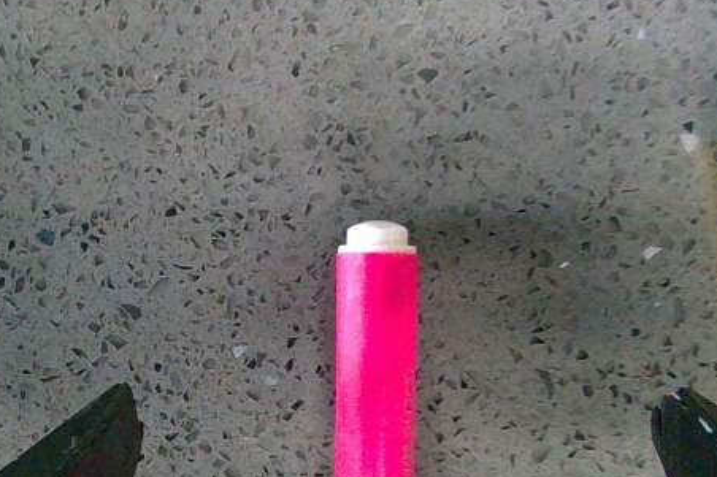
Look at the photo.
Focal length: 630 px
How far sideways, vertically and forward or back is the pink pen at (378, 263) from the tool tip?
0.0 cm to the left, 1.2 cm up, 2.4 cm forward

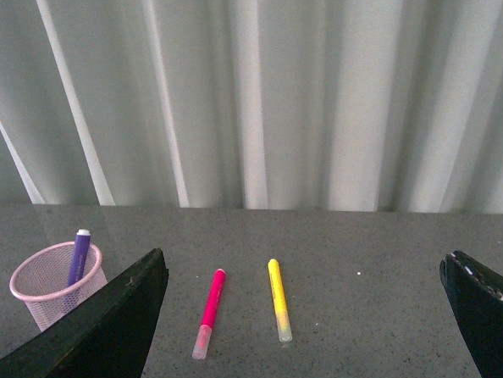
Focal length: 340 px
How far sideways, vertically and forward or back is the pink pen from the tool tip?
8.5 cm to the left, 28.4 cm down, 21.9 cm forward

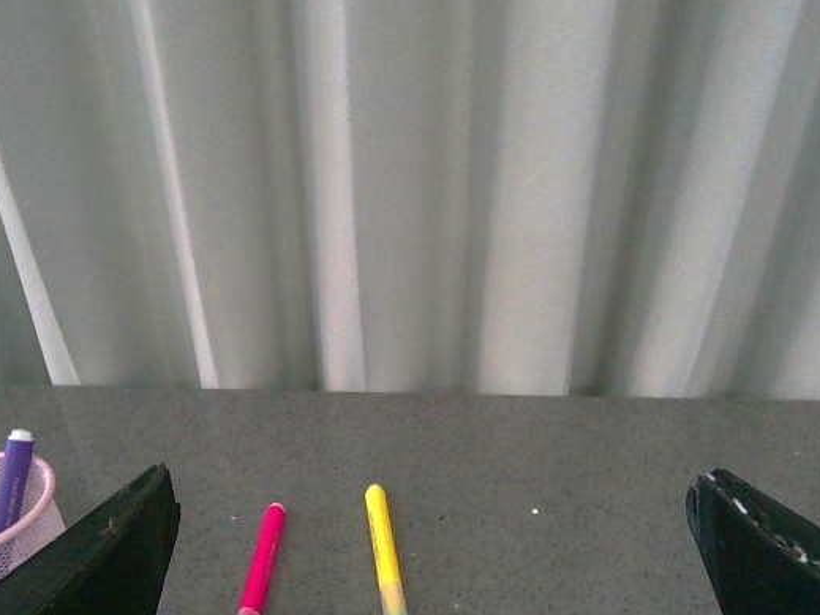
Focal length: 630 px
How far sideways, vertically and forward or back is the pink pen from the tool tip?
8.7 cm to the left, 28.4 cm down, 20.9 cm forward

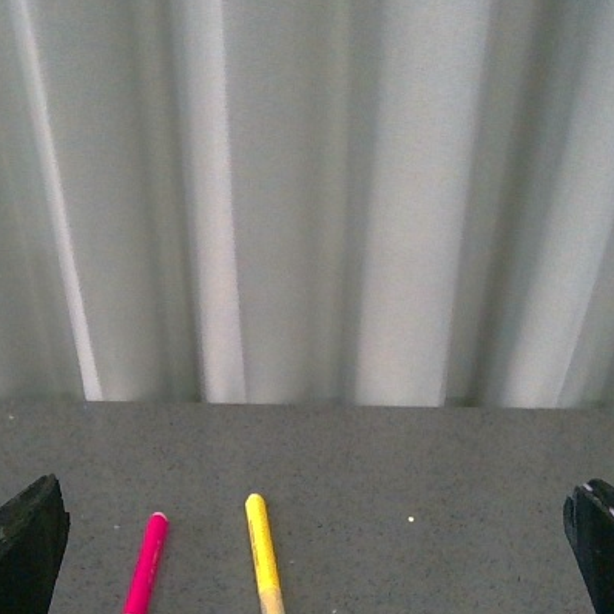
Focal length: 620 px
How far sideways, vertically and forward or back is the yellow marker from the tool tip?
0.4 cm to the left, 28.2 cm down, 23.5 cm forward

